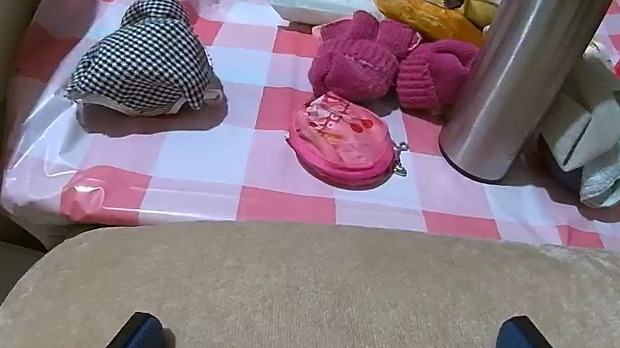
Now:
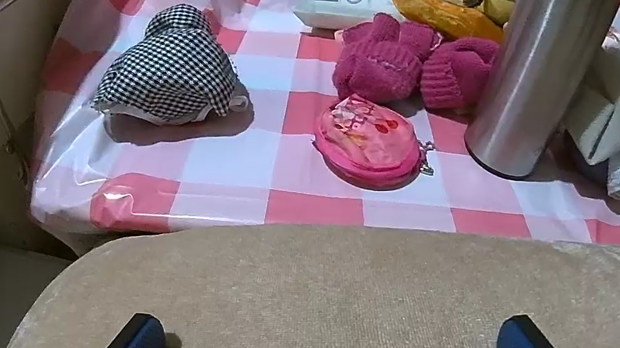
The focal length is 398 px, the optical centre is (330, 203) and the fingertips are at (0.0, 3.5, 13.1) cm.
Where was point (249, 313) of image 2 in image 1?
[240, 318]
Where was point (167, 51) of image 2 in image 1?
[143, 41]
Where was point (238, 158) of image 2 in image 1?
[210, 153]
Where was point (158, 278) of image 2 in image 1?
[141, 277]
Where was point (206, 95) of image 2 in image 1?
[180, 87]
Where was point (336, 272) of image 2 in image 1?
[327, 274]
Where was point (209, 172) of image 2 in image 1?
[181, 166]
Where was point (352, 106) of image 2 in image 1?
[328, 104]
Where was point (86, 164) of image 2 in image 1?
[57, 155]
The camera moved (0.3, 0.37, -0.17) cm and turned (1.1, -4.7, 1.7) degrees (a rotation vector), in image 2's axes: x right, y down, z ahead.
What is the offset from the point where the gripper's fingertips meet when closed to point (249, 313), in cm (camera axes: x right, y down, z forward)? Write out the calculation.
Match in image 1: (240, 318)
Lens distortion: too large to triangulate
Estimated depth: about 13.6 cm
Right of the camera: about -2.9 cm
Down from the camera: about 3.9 cm
From the fingertips = (right, down, depth) - fingertips = (-2.9, 3.9, 13.6) - (0.0, 3.5, 13.1) = (-2.9, 0.4, 0.5) cm
Would the fingertips close on that exact spot? maybe
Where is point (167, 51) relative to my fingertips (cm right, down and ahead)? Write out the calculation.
Match in image 1: (143, 41)
Lens distortion: too large to triangulate
Estimated depth: about 22.4 cm
Right of the camera: about -10.3 cm
Down from the camera: about -9.7 cm
From the fingertips = (right, down, depth) - fingertips = (-10.3, -9.7, 22.4) - (0.0, 3.5, 13.1) = (-10.3, -13.2, 9.3) cm
Would the fingertips close on that exact spot? no
